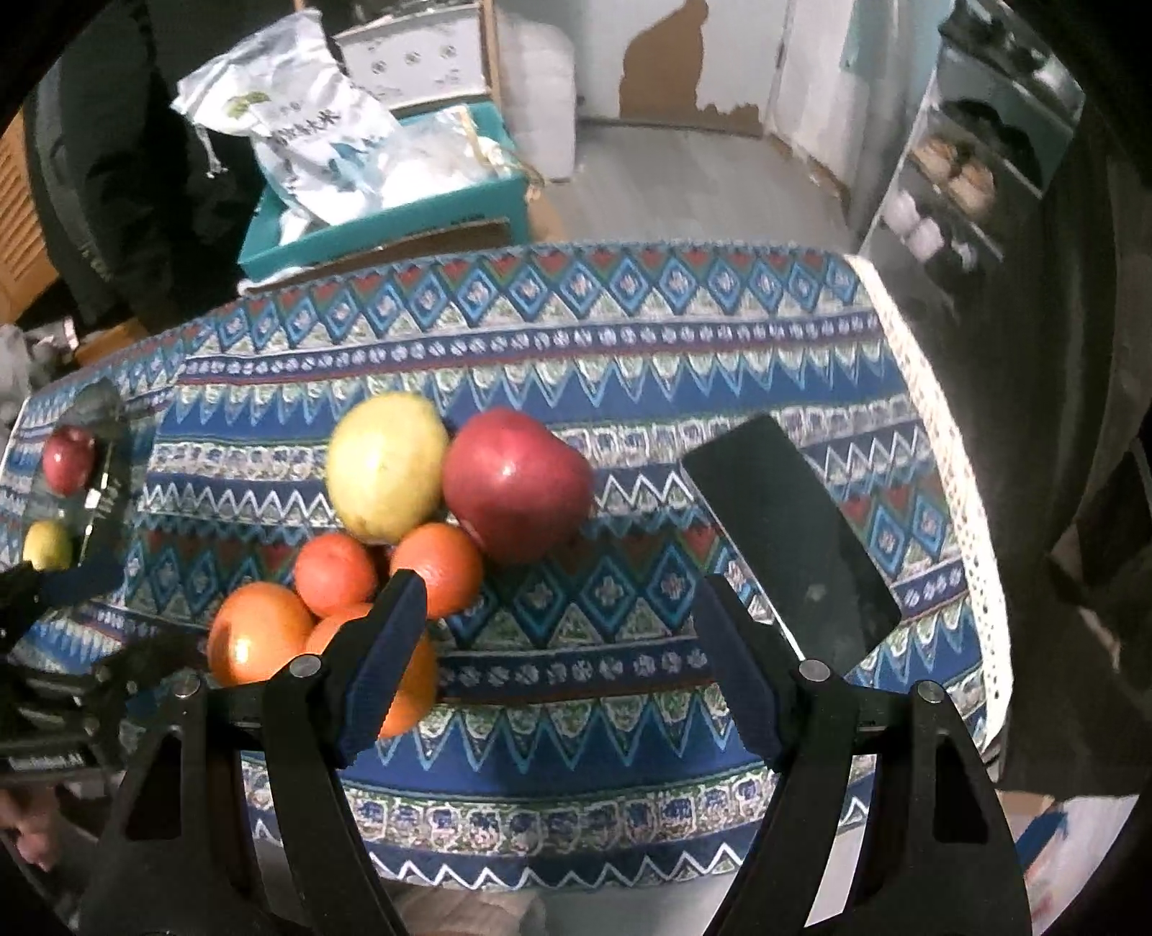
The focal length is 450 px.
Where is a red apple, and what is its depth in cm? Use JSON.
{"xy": [518, 489], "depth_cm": 18.7}
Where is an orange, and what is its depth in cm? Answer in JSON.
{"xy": [441, 554], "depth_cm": 19.7}
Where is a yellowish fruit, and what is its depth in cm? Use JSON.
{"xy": [386, 450], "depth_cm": 19.9}
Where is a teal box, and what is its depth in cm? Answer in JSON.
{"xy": [494, 199], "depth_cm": 42.7}
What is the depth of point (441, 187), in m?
0.43
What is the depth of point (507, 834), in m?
0.15
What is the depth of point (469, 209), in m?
0.43
